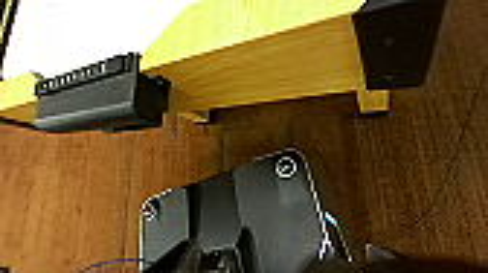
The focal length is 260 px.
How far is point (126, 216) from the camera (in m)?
1.345
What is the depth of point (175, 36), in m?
0.274
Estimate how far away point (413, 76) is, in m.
0.242
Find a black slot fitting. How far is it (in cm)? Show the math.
Location: (94, 91)
Endpoints: (101, 62), (101, 126)
Span in the image = 126 − 62 = 64 px
Real span ≈ 7.9 cm
Depth = focal length × real span / span in the image = 260 × 7.9 / 64 = 32.1 cm
